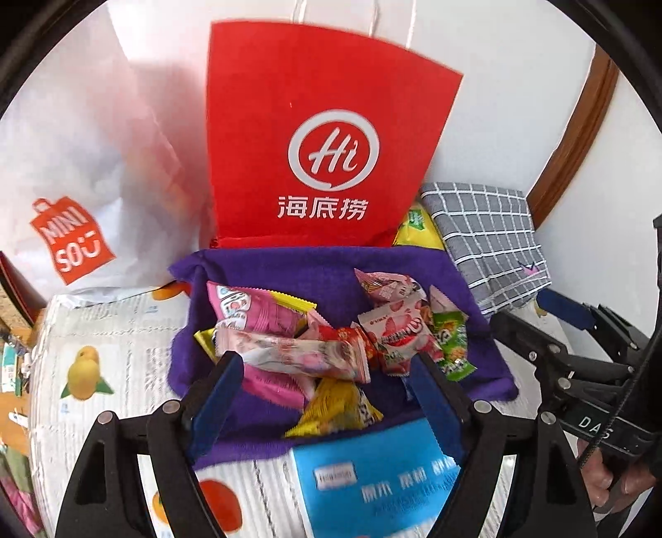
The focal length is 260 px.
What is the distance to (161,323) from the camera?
0.230 meters

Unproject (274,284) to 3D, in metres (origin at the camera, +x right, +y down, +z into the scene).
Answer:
(-0.060, -0.004, 0.285)

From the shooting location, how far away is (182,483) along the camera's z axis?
0.040 meters

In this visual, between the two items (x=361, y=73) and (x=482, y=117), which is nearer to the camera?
(x=361, y=73)

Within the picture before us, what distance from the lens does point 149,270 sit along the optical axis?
219 mm

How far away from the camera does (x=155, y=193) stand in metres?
0.180

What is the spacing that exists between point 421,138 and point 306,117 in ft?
0.381

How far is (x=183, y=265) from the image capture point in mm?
237

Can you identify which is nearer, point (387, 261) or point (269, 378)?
point (269, 378)

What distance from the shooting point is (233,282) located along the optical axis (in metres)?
0.273

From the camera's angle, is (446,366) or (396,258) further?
(396,258)

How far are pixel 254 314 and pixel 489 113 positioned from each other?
18.10 inches

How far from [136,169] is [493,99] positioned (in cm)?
48.7

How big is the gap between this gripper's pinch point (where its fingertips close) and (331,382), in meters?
0.070

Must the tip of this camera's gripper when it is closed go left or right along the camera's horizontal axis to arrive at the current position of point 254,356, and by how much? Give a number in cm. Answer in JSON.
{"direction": "left", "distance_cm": 5.0}

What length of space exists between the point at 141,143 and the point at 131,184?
39 millimetres

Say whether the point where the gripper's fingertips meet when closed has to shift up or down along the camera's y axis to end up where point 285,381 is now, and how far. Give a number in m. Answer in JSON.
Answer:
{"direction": "down", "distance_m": 0.040}

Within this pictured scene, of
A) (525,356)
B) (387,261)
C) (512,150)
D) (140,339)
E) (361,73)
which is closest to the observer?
(525,356)

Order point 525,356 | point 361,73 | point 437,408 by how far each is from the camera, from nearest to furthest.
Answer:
1. point 437,408
2. point 525,356
3. point 361,73

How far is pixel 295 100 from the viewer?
0.159 m

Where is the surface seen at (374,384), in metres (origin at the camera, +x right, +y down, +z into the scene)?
(0.047, 0.096, 0.237)

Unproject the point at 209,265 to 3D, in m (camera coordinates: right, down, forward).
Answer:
(-0.125, -0.023, 0.250)

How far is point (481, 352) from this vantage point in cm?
26.1

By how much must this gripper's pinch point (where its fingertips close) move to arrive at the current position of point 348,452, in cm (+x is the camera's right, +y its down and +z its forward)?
(1.4, 7.5, 1.4)

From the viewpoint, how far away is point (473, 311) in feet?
0.938

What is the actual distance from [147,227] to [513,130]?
0.584 metres

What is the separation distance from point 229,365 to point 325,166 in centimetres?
19.2
